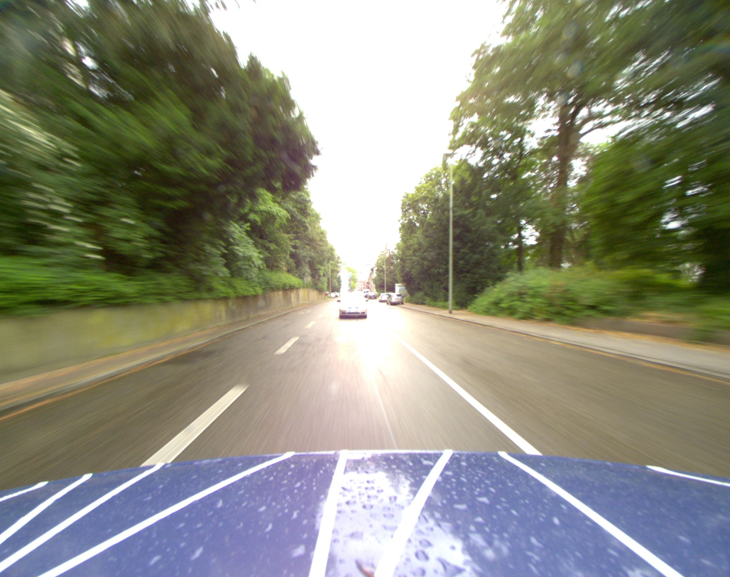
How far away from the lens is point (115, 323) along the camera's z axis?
7.77 m

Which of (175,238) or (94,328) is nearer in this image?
(94,328)

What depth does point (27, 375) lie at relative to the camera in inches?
214

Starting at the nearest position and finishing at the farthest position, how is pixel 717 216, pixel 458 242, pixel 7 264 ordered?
pixel 7 264, pixel 717 216, pixel 458 242

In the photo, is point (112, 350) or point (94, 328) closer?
point (94, 328)

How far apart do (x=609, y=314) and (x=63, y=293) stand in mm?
14732

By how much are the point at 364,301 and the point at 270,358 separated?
1223 cm

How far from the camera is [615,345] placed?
8.85 m

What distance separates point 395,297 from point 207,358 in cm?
3095

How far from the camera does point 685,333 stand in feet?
26.5

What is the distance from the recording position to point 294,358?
7.88 meters

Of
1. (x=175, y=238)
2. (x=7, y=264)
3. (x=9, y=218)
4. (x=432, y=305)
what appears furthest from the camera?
(x=432, y=305)

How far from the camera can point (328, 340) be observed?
10.7 meters

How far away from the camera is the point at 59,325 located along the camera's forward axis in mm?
6191

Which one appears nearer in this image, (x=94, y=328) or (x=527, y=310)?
(x=94, y=328)

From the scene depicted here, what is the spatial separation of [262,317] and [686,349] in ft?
63.7

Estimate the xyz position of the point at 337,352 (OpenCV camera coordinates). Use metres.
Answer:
(-0.82, 1.79, 8.52)

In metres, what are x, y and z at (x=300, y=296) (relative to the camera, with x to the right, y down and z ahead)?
(-8.46, 1.11, 39.11)

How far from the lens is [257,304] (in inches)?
820

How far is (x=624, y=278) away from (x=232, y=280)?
58.8ft

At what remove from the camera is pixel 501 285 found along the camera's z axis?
1801 cm

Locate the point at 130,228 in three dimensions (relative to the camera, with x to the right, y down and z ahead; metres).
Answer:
(-5.96, -1.51, 7.41)

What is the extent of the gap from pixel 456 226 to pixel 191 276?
16.9 meters
